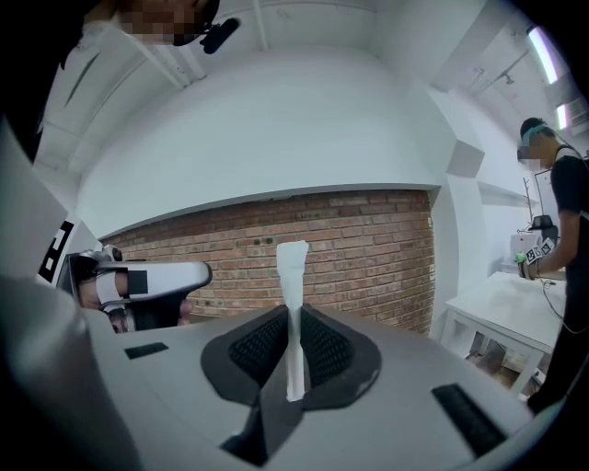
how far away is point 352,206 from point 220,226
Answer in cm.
76.6 cm.

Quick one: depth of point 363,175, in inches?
23.6 in.

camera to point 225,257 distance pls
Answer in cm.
75.5 cm.

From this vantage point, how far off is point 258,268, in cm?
74.1 cm.

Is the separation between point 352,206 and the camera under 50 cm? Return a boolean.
False

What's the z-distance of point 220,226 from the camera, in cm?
76.5 cm.

